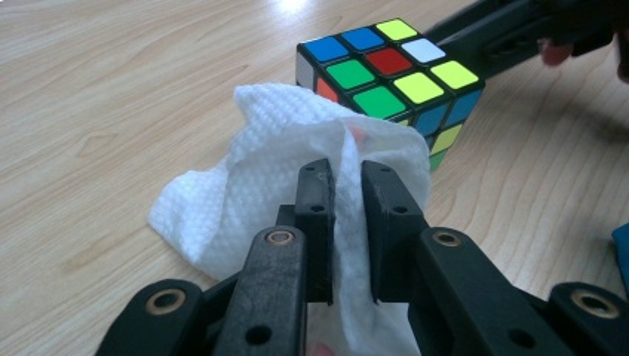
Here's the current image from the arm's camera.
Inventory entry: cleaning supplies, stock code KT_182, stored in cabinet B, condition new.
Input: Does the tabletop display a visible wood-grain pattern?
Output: Yes, it does.
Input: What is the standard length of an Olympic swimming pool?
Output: An Olympic swimming pool is 50 metres long.
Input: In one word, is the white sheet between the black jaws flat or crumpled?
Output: Crumpled
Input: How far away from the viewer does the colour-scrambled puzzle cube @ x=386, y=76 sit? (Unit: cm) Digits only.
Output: 12.2
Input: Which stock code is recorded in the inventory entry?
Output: KT_182
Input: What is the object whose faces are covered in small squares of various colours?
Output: It is a colour-scrambled puzzle cube.
